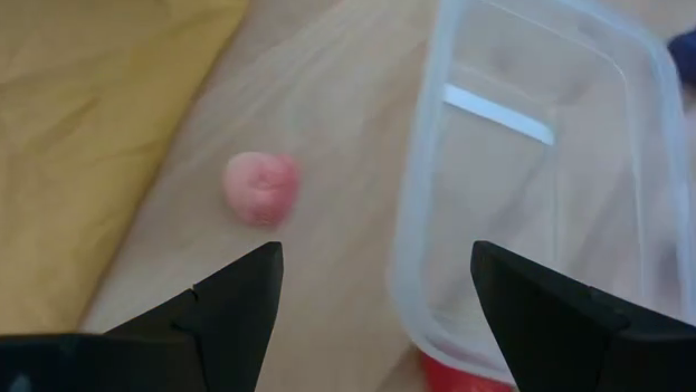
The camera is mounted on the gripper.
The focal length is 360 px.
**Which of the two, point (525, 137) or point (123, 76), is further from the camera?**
Point (525, 137).

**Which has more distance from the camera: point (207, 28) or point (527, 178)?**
Point (527, 178).

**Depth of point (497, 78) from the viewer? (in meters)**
0.208 m.

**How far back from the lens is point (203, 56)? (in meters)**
0.159 m.

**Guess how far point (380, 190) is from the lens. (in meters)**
0.168 m.

